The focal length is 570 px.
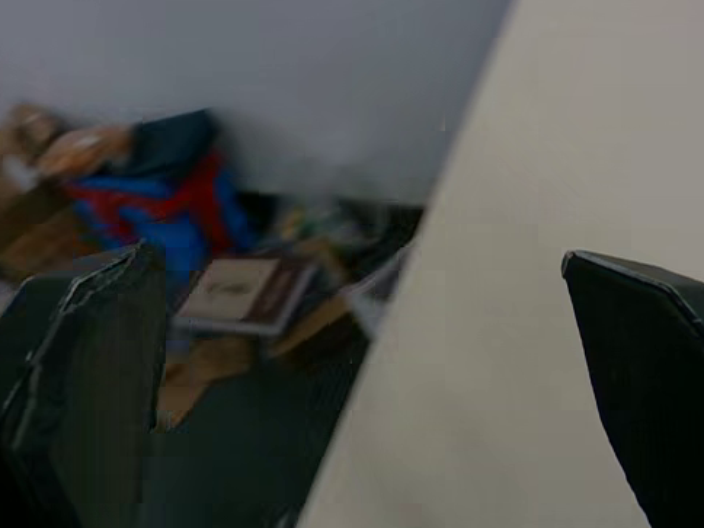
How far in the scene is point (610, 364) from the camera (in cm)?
8.6

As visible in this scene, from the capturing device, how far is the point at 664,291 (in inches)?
2.86

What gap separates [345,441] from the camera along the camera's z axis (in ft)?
0.69

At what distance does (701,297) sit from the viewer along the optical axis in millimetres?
70

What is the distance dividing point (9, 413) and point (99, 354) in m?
0.01

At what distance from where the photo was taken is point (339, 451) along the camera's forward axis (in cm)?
21.0

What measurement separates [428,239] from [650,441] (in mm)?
206

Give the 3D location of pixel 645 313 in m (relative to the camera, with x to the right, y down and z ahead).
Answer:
(0.039, 0.007, 0.076)

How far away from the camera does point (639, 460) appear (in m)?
0.08

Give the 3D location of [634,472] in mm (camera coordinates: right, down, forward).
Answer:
(40, 30, 79)

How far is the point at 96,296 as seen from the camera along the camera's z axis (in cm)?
7.0

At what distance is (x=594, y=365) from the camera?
92 mm

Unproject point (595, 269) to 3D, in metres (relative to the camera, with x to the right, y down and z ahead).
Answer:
(0.039, 0.001, 0.090)

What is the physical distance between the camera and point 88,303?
2.65 inches

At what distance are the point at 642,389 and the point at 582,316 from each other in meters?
0.02
